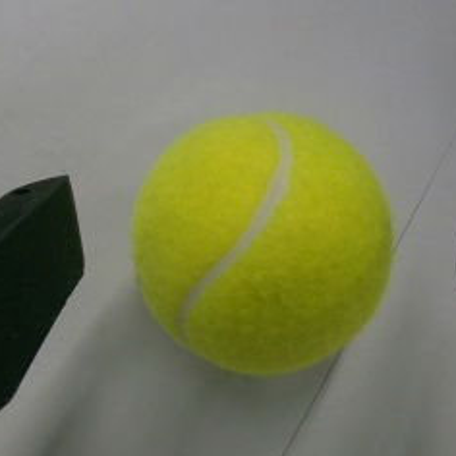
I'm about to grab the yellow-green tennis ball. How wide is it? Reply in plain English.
It's about 2.3 inches across.
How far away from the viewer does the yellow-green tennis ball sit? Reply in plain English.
Its depth is about 3.2 inches.
